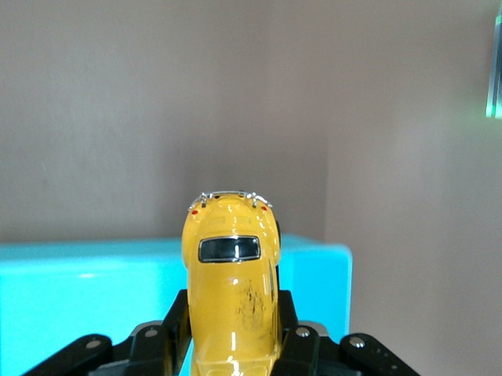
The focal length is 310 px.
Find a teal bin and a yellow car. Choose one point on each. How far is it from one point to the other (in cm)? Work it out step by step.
Teal bin: at (65, 291), depth ≈ 28.6 cm
Yellow car: at (230, 246), depth ≈ 12.6 cm
Offset in the image plane ≈ 18.4 cm
Depth offset = 28.6 - 12.6 = 16.0 cm
Total distance = √(offset in the image plane² + depth offset²) = √(18.4² + 16.0²) = 24.4 cm
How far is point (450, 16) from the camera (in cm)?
41.1
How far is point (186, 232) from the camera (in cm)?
14.0
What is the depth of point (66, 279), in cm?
28.6
